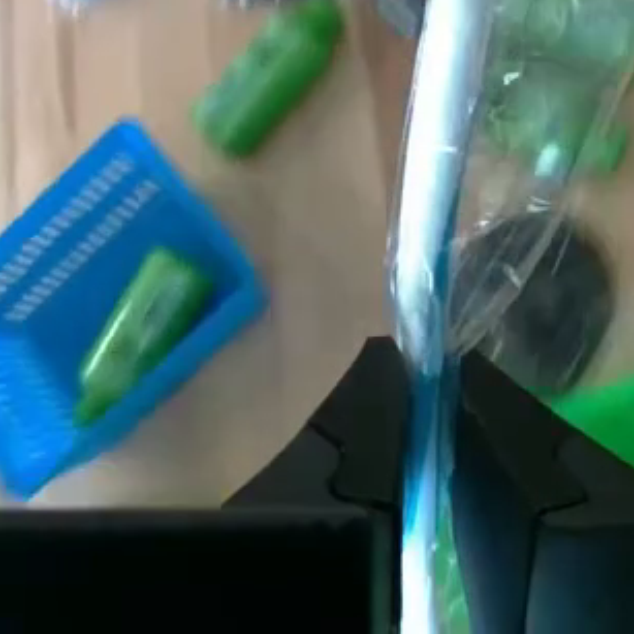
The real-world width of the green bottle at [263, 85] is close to 39mm.
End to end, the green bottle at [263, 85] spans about 104mm.
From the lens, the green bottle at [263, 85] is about 346mm away.
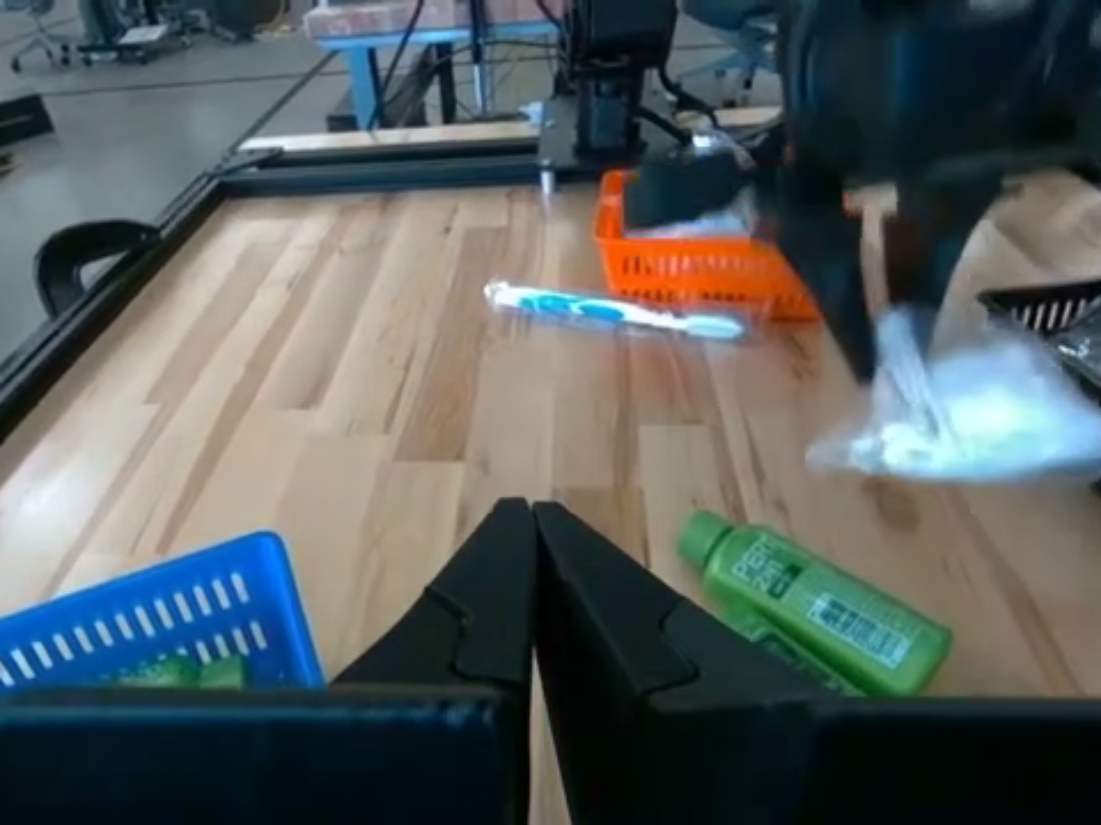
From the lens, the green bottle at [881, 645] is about 255mm away.
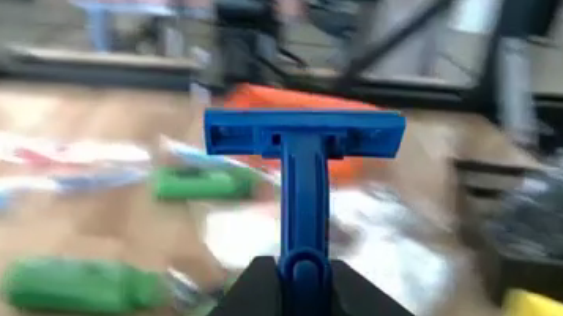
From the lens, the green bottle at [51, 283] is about 329mm away.
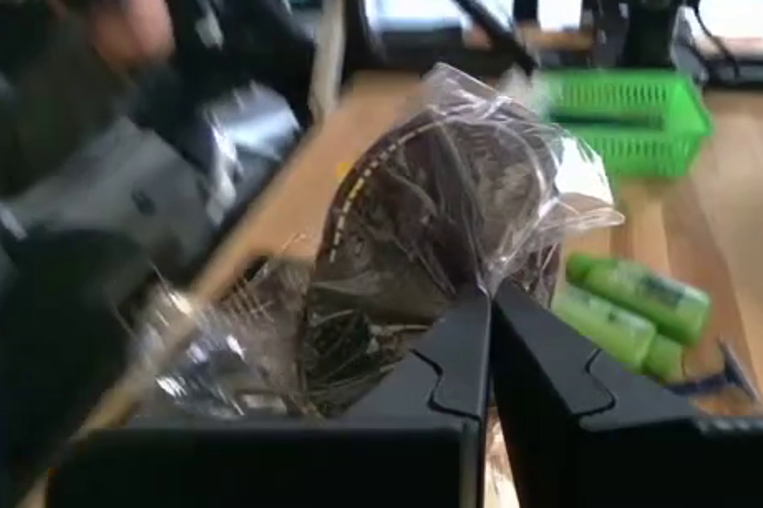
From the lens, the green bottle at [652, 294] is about 353mm away.
